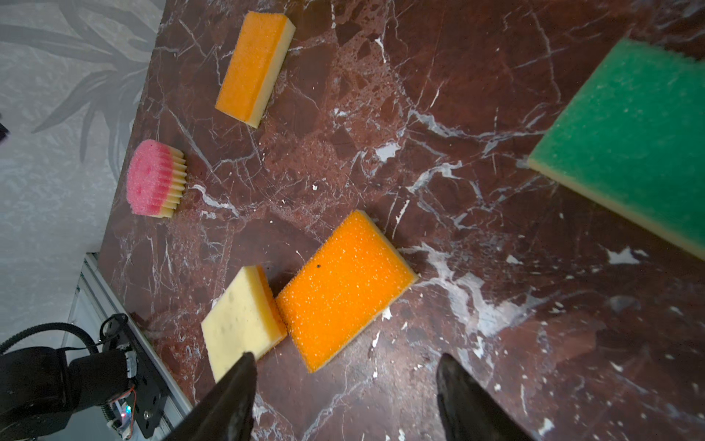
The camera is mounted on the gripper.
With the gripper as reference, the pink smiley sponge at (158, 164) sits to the left.
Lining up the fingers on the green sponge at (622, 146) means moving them 14.1 centimeters to the right and 6.4 centimeters up.
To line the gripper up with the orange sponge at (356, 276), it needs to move 0.8 centimeters to the right.
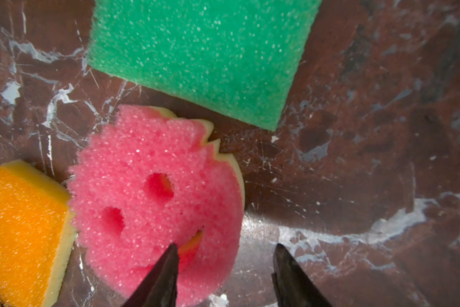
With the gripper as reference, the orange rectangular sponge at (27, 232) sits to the left.
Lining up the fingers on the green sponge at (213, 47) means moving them 0.6 centimeters to the left and 9.1 centimeters up.
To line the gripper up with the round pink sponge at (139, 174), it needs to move 4.2 centimeters to the left.
